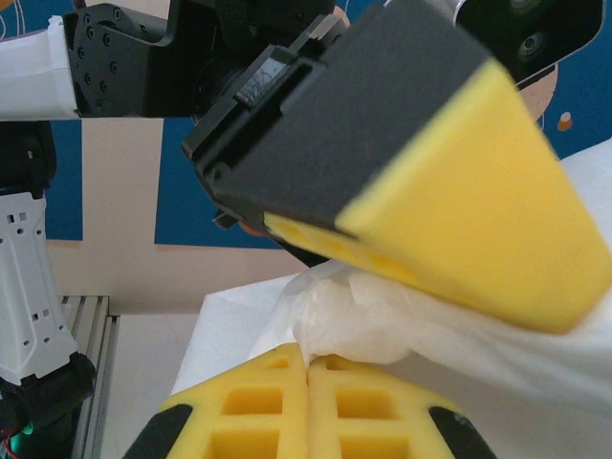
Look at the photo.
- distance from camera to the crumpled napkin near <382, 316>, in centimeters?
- I'd say 7.5 cm.
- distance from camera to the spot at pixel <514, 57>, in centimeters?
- I'd say 12.8 cm.
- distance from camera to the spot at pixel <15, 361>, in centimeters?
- I'd say 38.1 cm.
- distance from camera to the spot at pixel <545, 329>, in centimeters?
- I'd say 6.1 cm.
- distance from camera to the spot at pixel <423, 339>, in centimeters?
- I'd say 7.2 cm.
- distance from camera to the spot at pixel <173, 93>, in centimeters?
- I'd say 19.5 cm.
